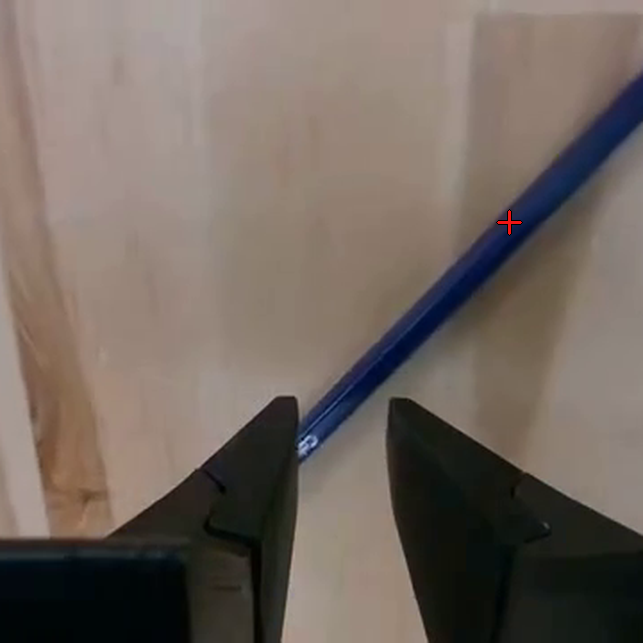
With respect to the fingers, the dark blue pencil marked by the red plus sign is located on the right.
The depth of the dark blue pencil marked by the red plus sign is 115 millimeters.
